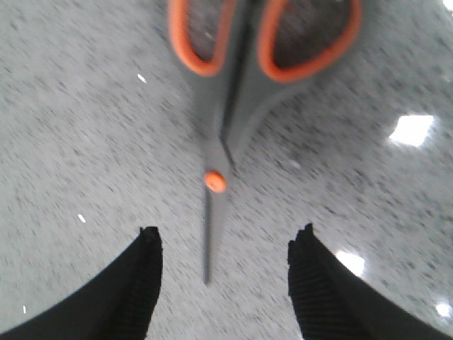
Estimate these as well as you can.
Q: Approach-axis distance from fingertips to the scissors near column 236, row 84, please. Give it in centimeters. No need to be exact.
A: 6cm
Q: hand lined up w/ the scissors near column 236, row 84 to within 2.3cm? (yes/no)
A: No
